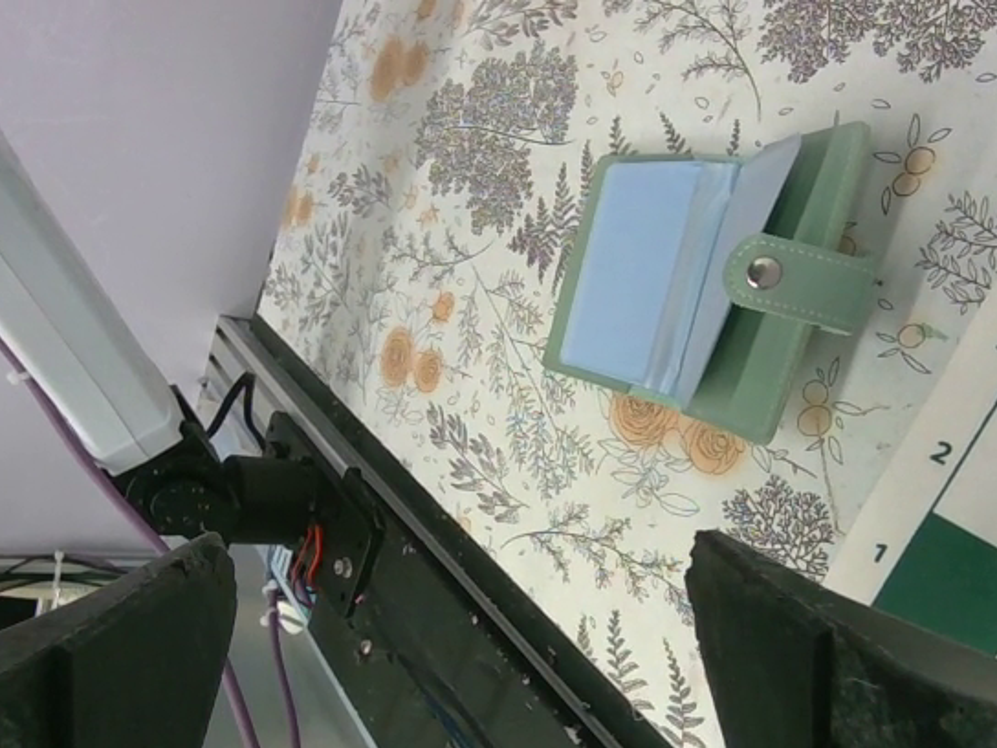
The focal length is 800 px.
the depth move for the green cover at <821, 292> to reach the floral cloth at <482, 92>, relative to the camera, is farther
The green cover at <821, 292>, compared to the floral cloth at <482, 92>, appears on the right side in the image.
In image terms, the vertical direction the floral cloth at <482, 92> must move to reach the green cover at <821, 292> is down.
